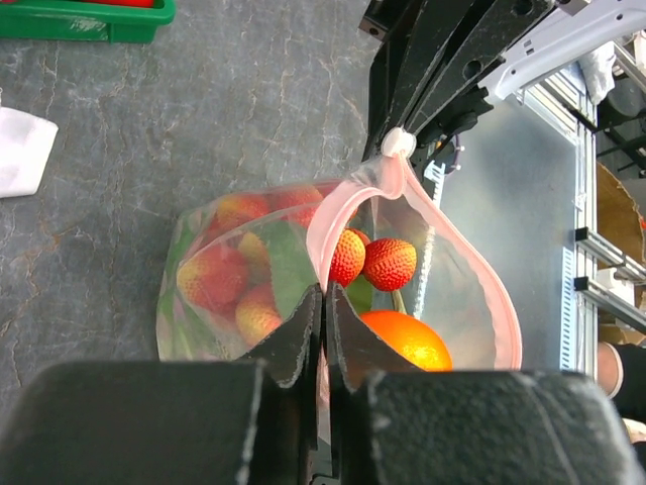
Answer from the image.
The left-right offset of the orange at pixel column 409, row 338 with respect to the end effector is 0.046 m to the right.
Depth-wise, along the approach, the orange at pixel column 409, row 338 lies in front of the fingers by 0.018 m.
